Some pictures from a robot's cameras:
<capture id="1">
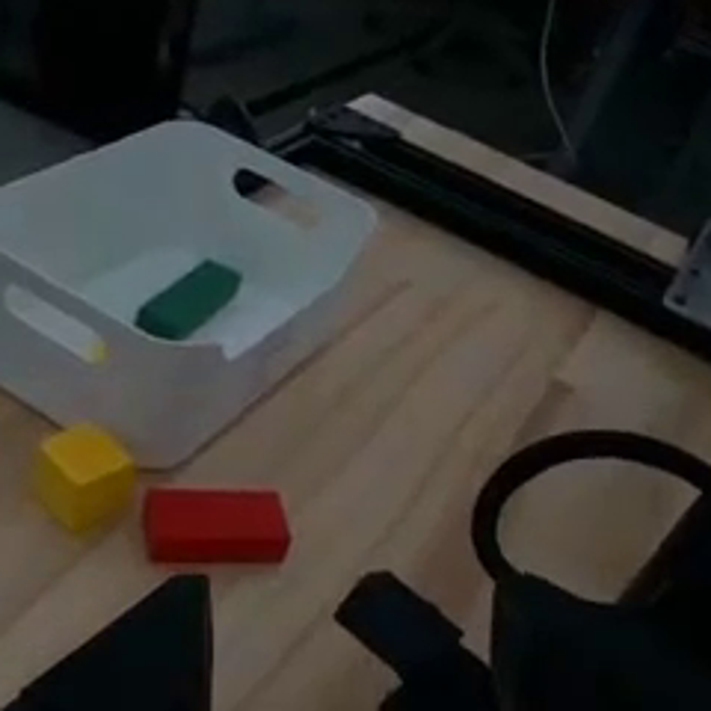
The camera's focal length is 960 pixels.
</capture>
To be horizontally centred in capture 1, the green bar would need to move right.
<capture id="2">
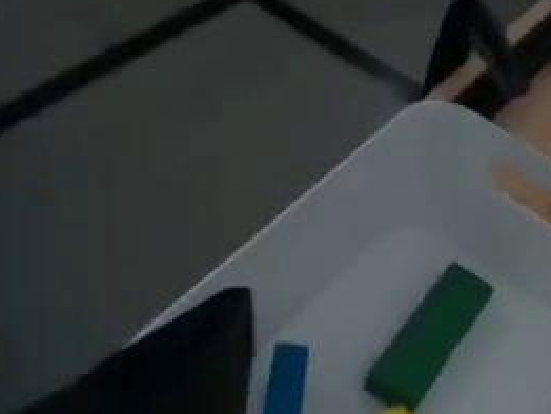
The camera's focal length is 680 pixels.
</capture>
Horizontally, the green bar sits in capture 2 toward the right.
